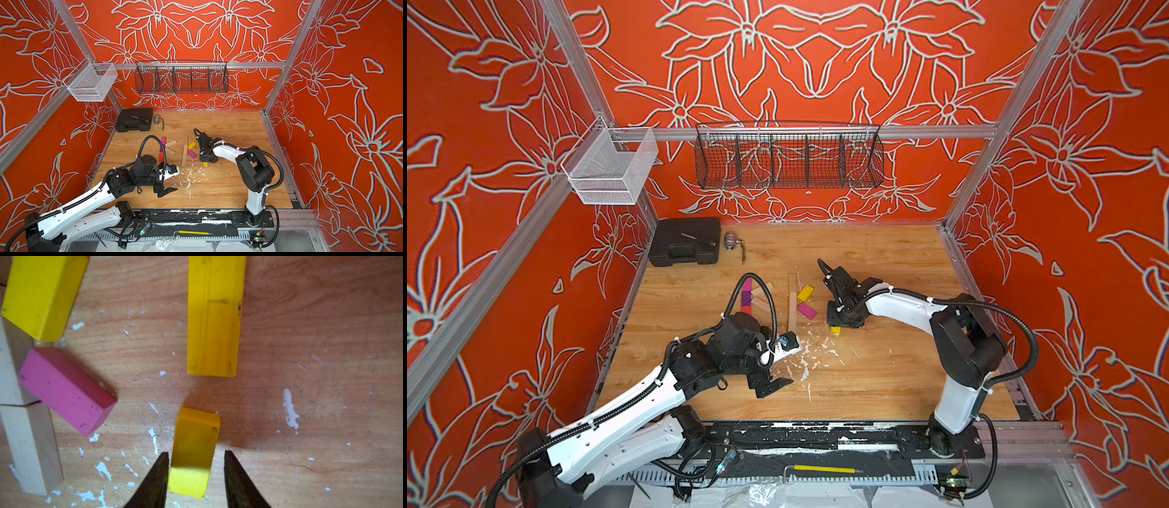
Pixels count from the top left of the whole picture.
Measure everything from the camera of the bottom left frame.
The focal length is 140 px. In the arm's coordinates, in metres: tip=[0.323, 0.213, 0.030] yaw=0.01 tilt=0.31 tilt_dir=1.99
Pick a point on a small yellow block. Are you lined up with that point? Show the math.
Small yellow block: pixel (196, 430)
Spot straight below the gripper: (198, 459)
Error right in the picture ≈ -0.002 m
Error up in the picture ≈ 0.019 m
Picture right, in the arm's axes = (cos(yaw), sin(yaw)) = (cos(0.01), sin(0.01)) = (1.000, 0.010)
Picture up, in the arm's axes = (-sin(yaw), cos(yaw)) = (-0.010, 1.000)
Move = error right * picture right + error up * picture up = -0.002 * (1.000, 0.010) + 0.019 * (-0.010, 1.000) = (-0.002, 0.019) m
Goal = tip + move = (0.323, 0.213) + (-0.002, 0.019) = (0.321, 0.232) m
Length of the move = sqrt((-0.002)^2 + 0.019^2) = 0.019 m
Lined up (within 0.02 m)? 0.019 < 0.02, so yes
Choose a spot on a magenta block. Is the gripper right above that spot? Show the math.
Magenta block: pixel (65, 391)
Spot straight below the gripper: (198, 459)
Error right in the picture ≈ -0.093 m
Error up in the picture ≈ 0.041 m
Picture right, in the arm's axes = (cos(yaw), sin(yaw)) = (cos(0.01), sin(0.01)) = (1.000, 0.010)
Picture up, in the arm's axes = (-sin(yaw), cos(yaw)) = (-0.010, 1.000)
Move = error right * picture right + error up * picture up = -0.093 * (1.000, 0.010) + 0.041 * (-0.010, 1.000) = (-0.093, 0.040) m
Goal = tip + move = (0.323, 0.213) + (-0.093, 0.040) = (0.230, 0.253) m
Length of the move = sqrt((-0.093)^2 + 0.040^2) = 0.101 m
Lined up (within 0.02 m)? 0.101 >= 0.02, so no
